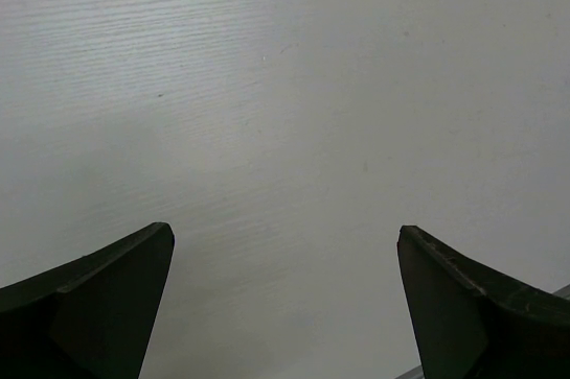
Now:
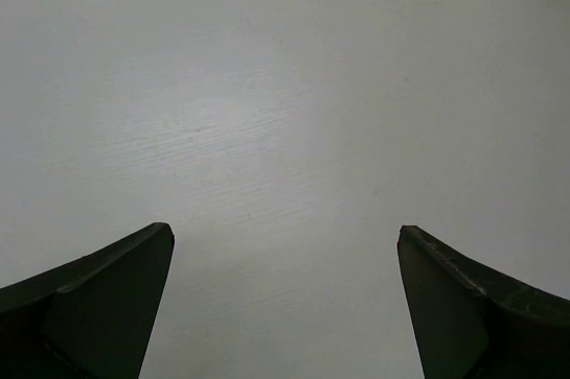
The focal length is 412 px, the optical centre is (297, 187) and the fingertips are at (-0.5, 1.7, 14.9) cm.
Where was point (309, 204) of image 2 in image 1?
[293, 183]
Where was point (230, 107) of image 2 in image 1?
[200, 64]
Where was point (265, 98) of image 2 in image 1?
[242, 54]
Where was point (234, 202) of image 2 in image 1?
[208, 183]
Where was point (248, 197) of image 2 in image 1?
[224, 178]
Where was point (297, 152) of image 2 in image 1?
[280, 123]
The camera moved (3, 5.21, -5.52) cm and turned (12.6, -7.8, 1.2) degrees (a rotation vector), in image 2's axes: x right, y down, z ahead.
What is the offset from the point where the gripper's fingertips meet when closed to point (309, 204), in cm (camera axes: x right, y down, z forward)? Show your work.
Same point in image 1: (293, 183)
Lens distortion: small
Without the rotation = (293, 183) rotated by (-12.6, 7.8, -1.2) degrees = (351, 275)
Shift in y = 275 - 204 = 71 px
Pixels from centre = 275 - 187 = 88 px
Depth = (focal length * move down - pixels from centre * move ahead) / shift = (412 * 5.21 - 88 * (-5.52)) / 71 = (2146.52 - (-485.76)) / 71 = 2632.28 / 71 = 37.1 cm
Right of the camera = (x - centre x) * depth / focal length = (309 - 297) * 37.1 / 412 = 1.1 cm
Down from the camera = (y - centre y) * depth / focal length = (204 - 187) * 37.1 / 412 = 1.5 cm
Offset = (right, down, depth) - fingertips = (1.1, 1.5, 37.1) - (-0.5, 1.7, 14.9) = (1.6, -0.2, 22.2) cm
Would the fingertips close on that exact spot? no
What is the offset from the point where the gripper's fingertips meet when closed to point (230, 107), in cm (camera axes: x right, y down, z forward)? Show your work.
Same point in image 1: (200, 64)
Lens distortion: small
Without the rotation = (200, 64) rotated by (-12.6, 7.8, -1.2) degrees = (259, 161)
Shift in y = 161 - 107 = 54 px
Pixels from centre = 161 - 187 = -26 px
Depth = (focal length * move down - pixels from centre * move ahead) / shift = (412 * 5.21 - (-26) * (-5.52)) / 54 = (2146.52 - 143.52) / 54 = 2003 / 54 = 37.1 cm
Right of the camera = (x - centre x) * depth / focal length = (230 - 297) * 37.1 / 412 = -6.0 cm
Down from the camera = (y - centre y) * depth / focal length = (107 - 187) * 37.1 / 412 = -7.2 cm
Offset = (right, down, depth) - fingertips = (-6.0, -7.2, 37.1) - (-0.5, 1.7, 14.9) = (-5.5, -8.9, 22.2) cm
Would the fingertips close on that exact spot? no
